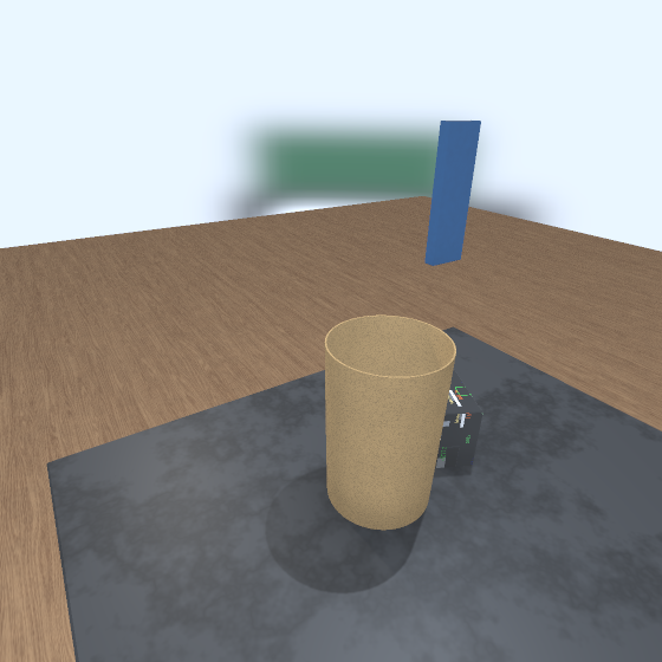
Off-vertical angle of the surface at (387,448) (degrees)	1°
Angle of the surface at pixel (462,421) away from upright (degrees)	0°
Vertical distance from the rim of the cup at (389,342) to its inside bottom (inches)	5.7 in
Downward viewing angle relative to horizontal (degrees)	27°
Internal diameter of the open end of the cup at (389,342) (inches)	3.8 in
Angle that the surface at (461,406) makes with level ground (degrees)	1°
